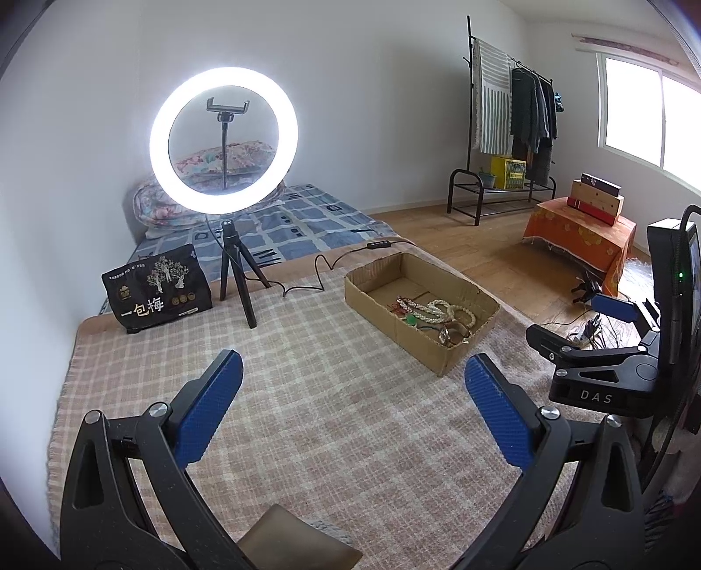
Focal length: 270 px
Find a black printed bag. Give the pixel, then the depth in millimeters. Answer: [155, 287], 452mm
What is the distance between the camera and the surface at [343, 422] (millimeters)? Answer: 317mm.
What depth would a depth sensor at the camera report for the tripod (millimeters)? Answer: 375mm.
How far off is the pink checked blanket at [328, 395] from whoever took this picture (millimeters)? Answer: 355mm.
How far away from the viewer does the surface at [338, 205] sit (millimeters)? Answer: 1204mm.
